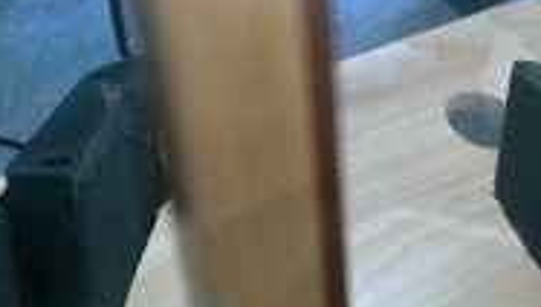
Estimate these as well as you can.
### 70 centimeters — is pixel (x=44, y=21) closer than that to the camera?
no

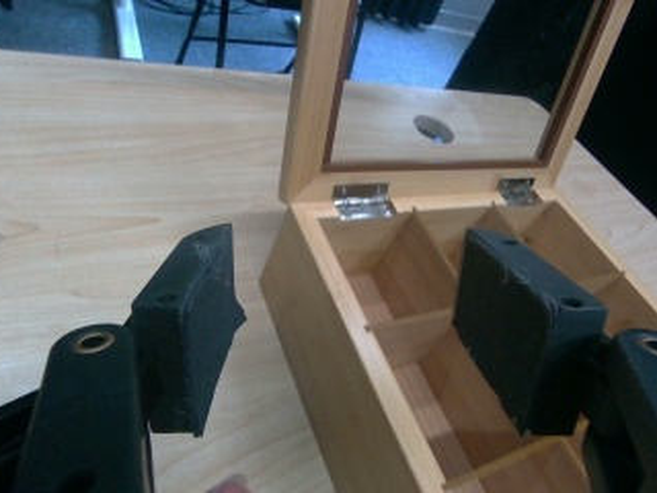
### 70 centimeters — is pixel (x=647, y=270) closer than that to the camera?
yes

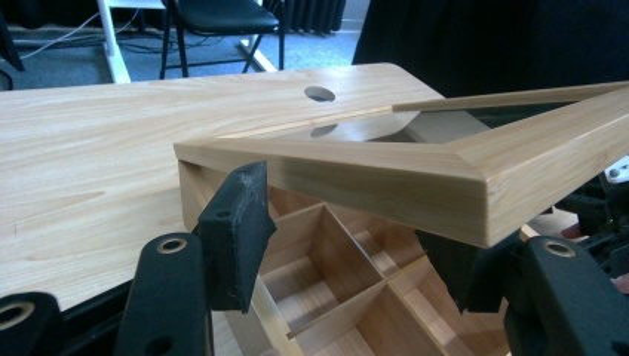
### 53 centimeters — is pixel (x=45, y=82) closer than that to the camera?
no

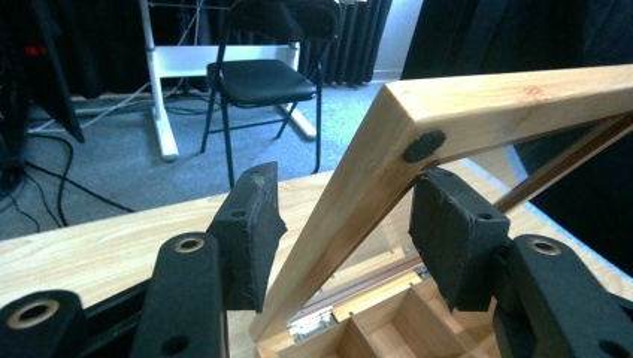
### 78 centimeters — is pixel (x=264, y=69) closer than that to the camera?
no

